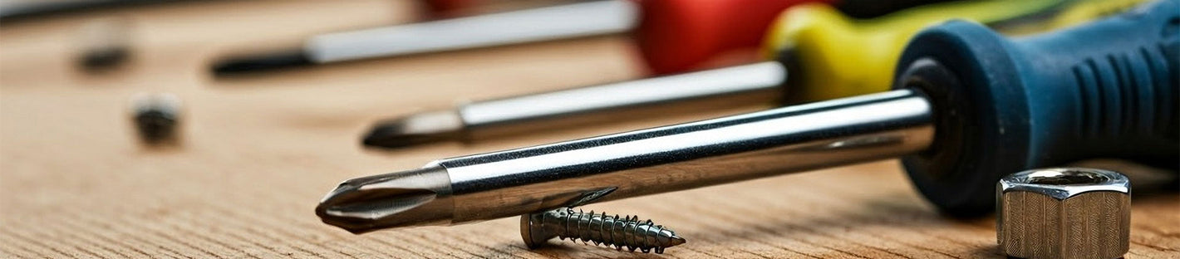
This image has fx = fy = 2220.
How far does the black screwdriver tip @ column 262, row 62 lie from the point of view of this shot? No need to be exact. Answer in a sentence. The camera sees the black screwdriver tip @ column 262, row 62 at a depth of 41 centimeters.
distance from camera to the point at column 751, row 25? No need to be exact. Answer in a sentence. The camera is separated from the point at column 751, row 25 by 38 centimeters.
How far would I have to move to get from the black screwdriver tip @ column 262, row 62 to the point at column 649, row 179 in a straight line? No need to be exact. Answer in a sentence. The distance separating the black screwdriver tip @ column 262, row 62 and the point at column 649, row 179 is roughly 19 centimeters.
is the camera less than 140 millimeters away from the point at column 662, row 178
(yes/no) no
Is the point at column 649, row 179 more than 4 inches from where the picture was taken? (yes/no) yes
